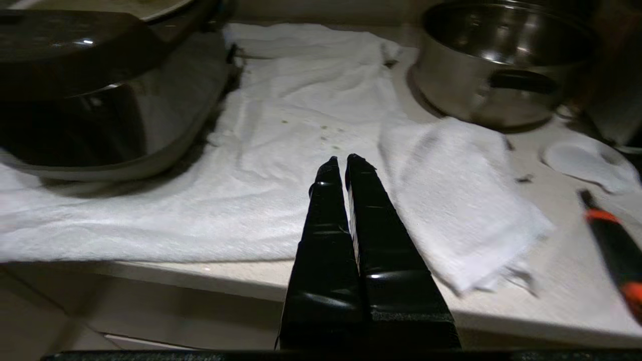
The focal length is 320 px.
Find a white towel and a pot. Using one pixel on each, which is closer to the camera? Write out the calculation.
White towel: pixel (475, 226), depth ≈ 34.4 cm
Pot: pixel (504, 54), depth ≈ 57.7 cm
Comparison: 34.4 < 57.7
Closer to the camera: white towel
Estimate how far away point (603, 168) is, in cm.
45.7
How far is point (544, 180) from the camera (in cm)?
44.7
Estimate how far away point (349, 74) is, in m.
0.58
